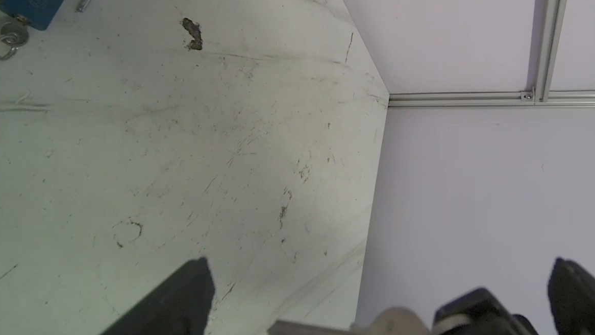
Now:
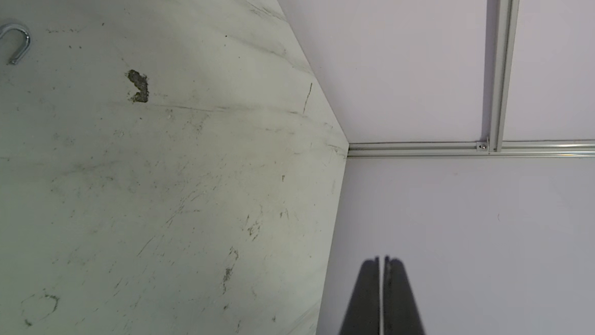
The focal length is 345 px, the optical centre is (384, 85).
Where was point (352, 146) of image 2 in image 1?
[393, 96]
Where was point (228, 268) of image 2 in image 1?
[284, 207]
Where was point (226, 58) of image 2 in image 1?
[271, 7]
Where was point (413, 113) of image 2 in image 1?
[455, 62]
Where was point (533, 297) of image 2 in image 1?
[577, 245]
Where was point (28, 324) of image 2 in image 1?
[119, 245]
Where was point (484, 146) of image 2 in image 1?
[529, 96]
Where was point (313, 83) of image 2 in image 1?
[354, 33]
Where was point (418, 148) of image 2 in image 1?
[460, 99]
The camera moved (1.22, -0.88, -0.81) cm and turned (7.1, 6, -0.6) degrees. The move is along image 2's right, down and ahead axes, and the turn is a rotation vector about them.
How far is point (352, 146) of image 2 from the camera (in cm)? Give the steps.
Same point in image 1: (393, 96)
Lens distortion: small
With the camera's turn undone = (393, 96) rotated by (-7.1, -6, 0.6) degrees = (356, 139)
Parallax in y = 139 − 146 = -7 px, too small to triangulate
Depth by eye ≈ 95.8 cm
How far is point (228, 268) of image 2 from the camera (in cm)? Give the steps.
Same point in image 1: (284, 207)
Lens distortion: small, but non-square pixels can throw off triangulation
Depth by eye ≈ 44.2 cm
